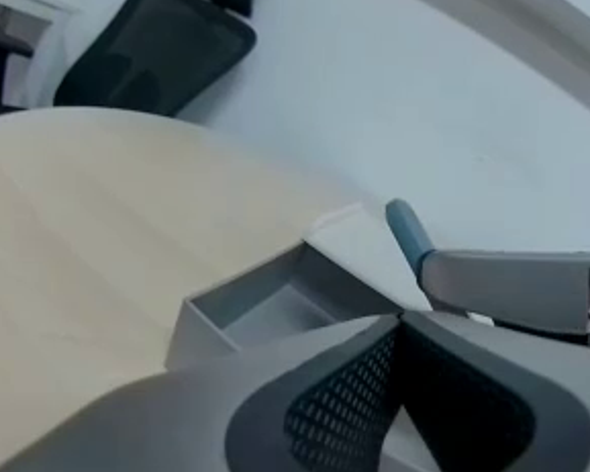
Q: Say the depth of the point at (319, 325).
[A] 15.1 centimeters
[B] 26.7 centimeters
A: B
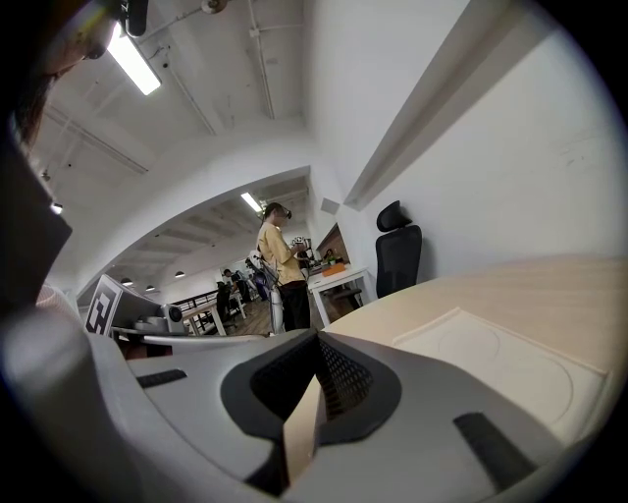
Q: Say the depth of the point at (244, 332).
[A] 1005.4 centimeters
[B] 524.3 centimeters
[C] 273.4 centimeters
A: C
